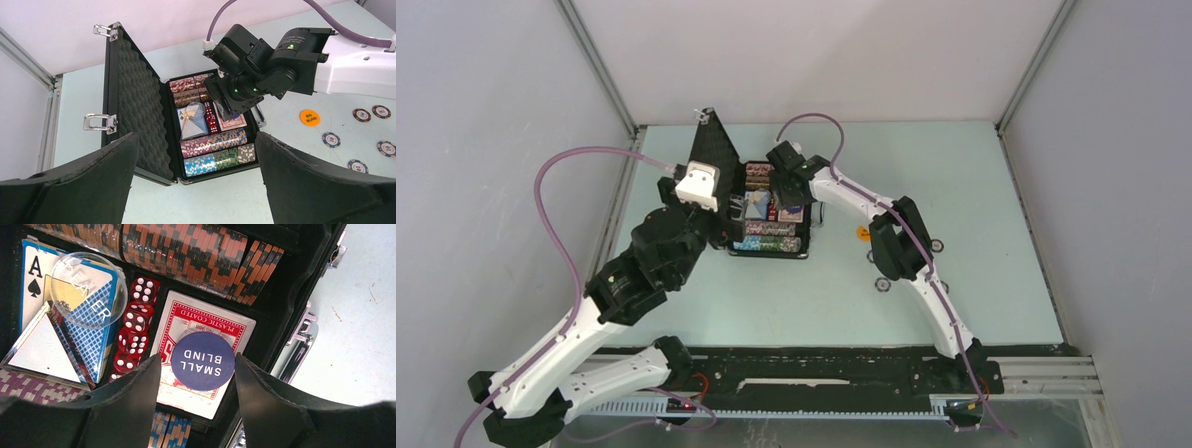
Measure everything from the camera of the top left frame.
Question: From this photo, how wide is the orange button at <310, 117> in cm?
Answer: 5.2 cm

Question: Depth of the orange button at <310, 117> from the viewer in cm?
Answer: 52.2 cm

